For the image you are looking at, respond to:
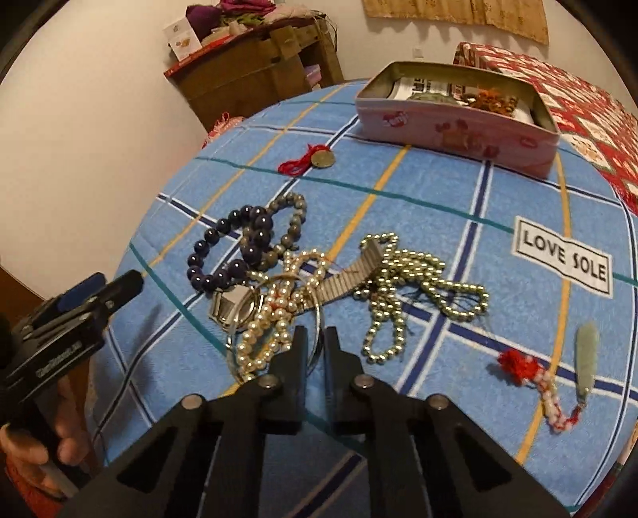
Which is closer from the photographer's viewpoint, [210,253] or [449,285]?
[449,285]

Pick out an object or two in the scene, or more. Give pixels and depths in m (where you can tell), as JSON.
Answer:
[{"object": "dark bead bracelet", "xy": [223, 255]}, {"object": "open pink tin", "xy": [459, 136], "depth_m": 0.158}, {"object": "thin silver bangle", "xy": [318, 319]}, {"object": "gold bead chain", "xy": [430, 293]}, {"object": "pearl strand", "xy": [271, 319]}, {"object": "wristwatch", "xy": [239, 307], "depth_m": 0.152}]

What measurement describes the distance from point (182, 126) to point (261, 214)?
1328mm

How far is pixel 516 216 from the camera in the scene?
12.5cm

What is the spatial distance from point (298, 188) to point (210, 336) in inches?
5.54

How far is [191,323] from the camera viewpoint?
0.527 feet

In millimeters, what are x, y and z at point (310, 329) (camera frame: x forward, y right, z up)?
(137, -1, -33)

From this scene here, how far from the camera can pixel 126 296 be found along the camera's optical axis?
0.13 metres

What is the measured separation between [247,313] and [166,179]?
125.0 cm

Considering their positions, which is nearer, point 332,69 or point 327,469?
point 327,469

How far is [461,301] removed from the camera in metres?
0.12

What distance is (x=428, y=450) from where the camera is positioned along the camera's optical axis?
0.05 m

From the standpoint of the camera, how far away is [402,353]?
11.4 cm

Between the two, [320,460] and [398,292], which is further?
[398,292]

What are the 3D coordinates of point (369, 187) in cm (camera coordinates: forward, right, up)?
(18.2, 4.6, 6.7)

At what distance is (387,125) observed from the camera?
19.3cm

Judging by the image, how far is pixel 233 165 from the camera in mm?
264

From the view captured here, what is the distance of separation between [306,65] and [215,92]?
2.395 ft
